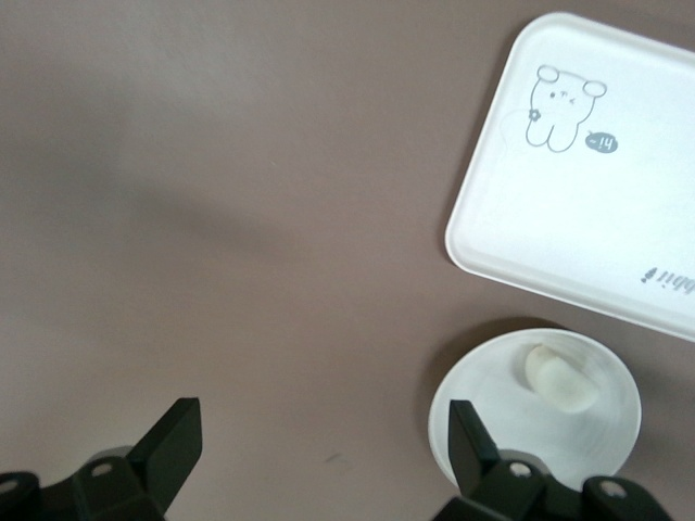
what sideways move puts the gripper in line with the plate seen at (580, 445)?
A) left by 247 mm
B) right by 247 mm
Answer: B
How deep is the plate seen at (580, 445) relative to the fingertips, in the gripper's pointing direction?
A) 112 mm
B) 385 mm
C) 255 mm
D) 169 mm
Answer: C
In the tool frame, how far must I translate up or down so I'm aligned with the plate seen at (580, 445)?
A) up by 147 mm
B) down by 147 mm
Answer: B
